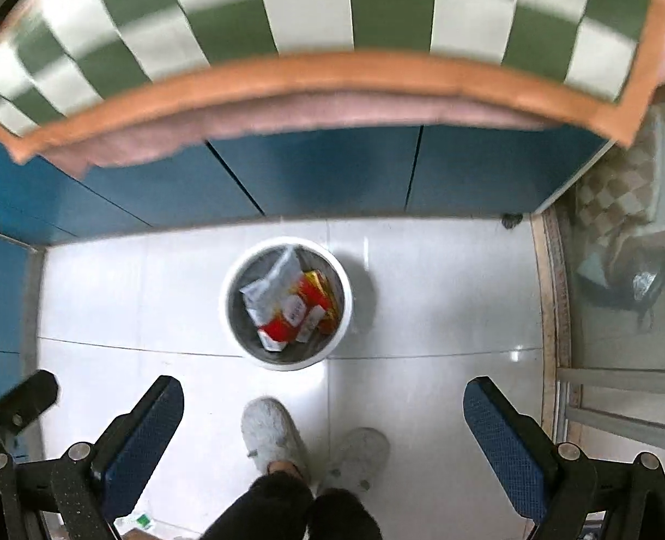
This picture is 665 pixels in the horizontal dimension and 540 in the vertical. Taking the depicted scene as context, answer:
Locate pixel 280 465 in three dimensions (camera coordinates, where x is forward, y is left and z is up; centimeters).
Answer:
(70.4, 12.0, -46.3)

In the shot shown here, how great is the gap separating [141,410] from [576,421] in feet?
3.212

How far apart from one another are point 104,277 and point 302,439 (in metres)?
0.836

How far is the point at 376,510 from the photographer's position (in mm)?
731

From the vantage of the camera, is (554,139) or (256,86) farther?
(554,139)

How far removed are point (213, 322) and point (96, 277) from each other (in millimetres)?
518

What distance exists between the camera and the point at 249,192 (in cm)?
68.6

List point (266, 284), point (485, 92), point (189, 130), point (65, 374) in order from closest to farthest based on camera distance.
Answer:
point (485, 92)
point (189, 130)
point (266, 284)
point (65, 374)

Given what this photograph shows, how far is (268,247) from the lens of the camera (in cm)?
64.9

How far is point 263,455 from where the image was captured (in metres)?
0.738

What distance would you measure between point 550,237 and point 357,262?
1.865 ft

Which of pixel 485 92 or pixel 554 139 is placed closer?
pixel 485 92

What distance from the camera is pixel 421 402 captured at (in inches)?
31.17

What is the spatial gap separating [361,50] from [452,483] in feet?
3.106

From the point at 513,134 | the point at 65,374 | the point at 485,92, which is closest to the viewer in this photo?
the point at 485,92

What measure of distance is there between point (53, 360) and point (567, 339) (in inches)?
67.39

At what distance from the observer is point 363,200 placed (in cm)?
74.7

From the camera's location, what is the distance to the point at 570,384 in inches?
28.46

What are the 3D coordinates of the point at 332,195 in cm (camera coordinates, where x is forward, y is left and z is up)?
(71.5, 0.0, 16.0)

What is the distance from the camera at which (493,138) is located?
0.468m

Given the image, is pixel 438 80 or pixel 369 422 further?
pixel 369 422

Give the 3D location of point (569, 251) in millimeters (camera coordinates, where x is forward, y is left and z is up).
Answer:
(771, -657, 59)

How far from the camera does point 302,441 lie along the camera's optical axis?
0.788 meters
